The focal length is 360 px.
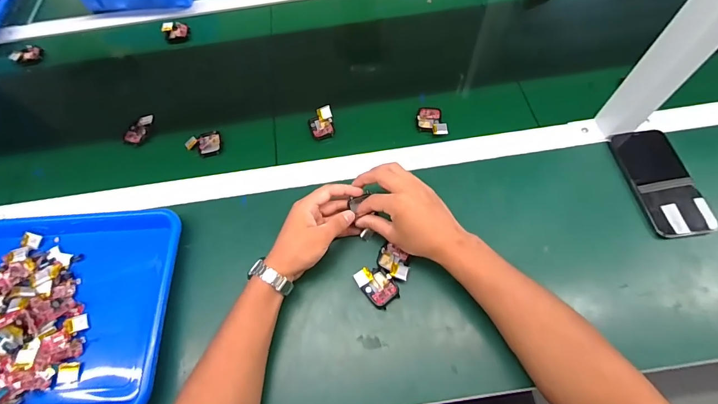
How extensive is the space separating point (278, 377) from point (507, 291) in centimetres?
26.9

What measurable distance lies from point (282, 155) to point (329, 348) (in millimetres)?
288

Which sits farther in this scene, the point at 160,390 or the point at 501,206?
the point at 501,206

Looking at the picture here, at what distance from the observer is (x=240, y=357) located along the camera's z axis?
15.05 inches

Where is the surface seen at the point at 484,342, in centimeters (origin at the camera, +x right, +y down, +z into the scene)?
(14.4, 16.2, 42.3)

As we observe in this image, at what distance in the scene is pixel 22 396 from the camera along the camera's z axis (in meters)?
0.405

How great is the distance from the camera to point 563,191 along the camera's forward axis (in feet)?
1.607

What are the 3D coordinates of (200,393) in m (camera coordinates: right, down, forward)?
(-0.157, 0.189, 0.357)

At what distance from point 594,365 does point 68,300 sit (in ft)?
1.931

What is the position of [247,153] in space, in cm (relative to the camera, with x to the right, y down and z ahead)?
(-17.2, -7.4, 55.5)

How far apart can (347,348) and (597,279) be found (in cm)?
31.4

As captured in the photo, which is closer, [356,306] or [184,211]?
[356,306]

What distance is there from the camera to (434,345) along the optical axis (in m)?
0.428

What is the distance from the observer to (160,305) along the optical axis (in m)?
0.431

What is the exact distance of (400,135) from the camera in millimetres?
564

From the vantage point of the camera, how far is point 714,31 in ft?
1.247

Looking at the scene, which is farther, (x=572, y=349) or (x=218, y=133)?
(x=218, y=133)

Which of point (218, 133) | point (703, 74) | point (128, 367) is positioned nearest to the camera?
point (128, 367)

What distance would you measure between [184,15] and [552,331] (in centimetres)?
79.8

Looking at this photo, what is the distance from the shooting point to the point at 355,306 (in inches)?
17.66

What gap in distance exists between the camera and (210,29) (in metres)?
0.711

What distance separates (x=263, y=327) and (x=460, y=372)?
0.227m

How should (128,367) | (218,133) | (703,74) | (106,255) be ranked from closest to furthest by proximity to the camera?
(128,367)
(106,255)
(218,133)
(703,74)
